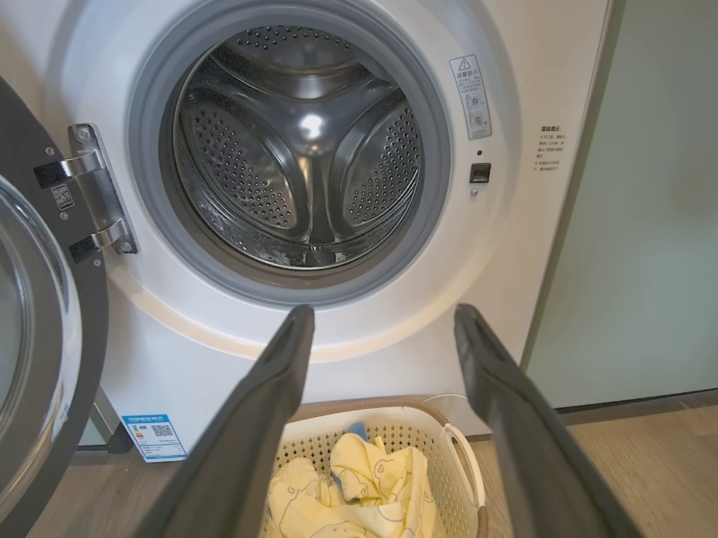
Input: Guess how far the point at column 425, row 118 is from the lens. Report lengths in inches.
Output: About 13.9 inches
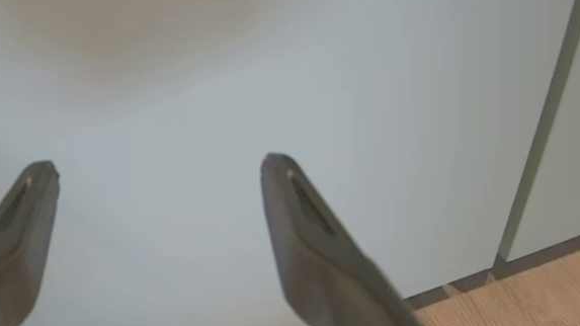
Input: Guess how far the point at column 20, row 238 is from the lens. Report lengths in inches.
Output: About 3.1 inches
